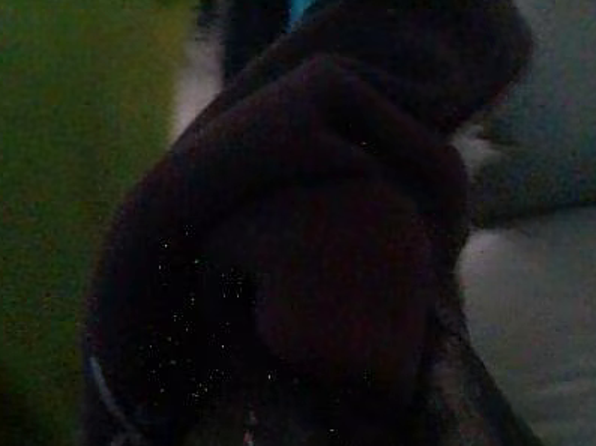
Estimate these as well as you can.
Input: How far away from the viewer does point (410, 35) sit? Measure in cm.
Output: roughly 9.4 cm
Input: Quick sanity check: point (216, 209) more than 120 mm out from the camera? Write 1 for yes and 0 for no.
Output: 0
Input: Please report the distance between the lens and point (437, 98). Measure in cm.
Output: roughly 9.0 cm
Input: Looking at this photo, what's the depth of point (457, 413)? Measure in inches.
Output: roughly 2.4 in
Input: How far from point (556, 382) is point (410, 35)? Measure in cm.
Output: roughly 32.2 cm
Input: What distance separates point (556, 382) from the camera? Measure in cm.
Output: roughly 35.8 cm
